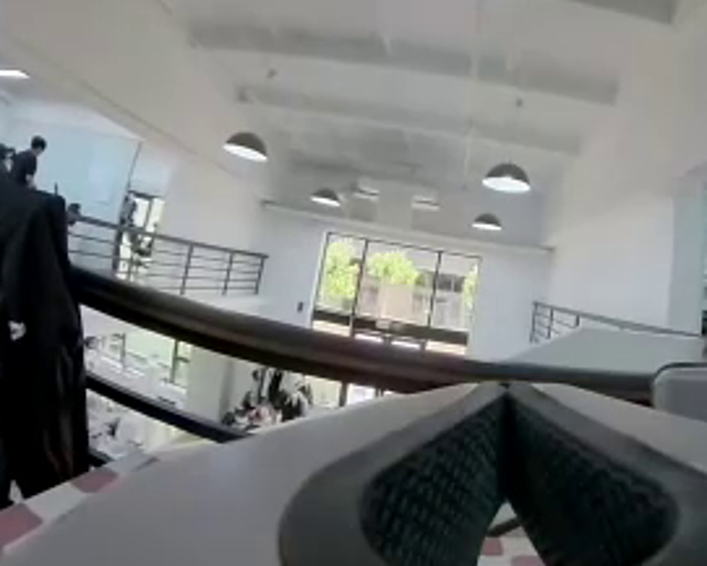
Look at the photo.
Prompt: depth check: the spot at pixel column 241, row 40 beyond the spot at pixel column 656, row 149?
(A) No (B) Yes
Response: B

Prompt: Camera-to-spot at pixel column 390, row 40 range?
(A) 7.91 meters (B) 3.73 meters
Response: B

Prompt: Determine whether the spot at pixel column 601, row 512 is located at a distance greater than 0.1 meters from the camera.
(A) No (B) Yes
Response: A

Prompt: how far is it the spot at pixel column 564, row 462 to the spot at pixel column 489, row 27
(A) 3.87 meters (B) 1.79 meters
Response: A

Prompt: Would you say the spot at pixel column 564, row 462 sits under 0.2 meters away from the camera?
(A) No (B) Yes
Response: B

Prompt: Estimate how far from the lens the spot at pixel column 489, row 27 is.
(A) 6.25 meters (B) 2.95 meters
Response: B

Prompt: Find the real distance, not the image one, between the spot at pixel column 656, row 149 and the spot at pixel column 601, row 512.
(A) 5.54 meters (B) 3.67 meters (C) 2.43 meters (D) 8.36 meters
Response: B

